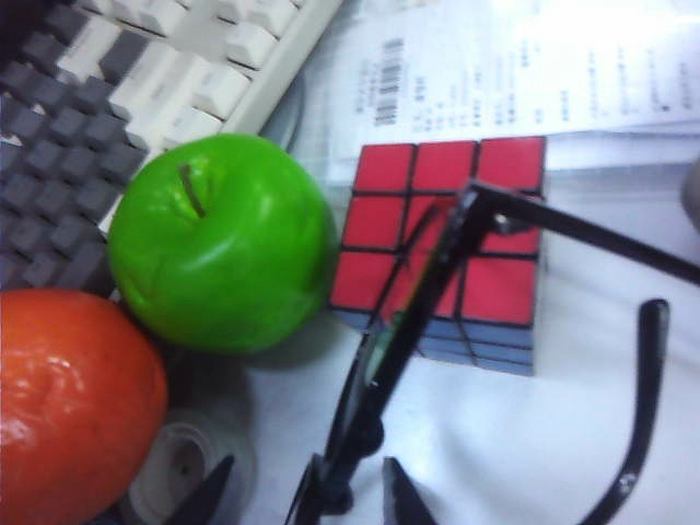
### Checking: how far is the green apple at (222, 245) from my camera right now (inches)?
6.1 in

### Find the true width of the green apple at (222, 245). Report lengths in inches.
3.0 in

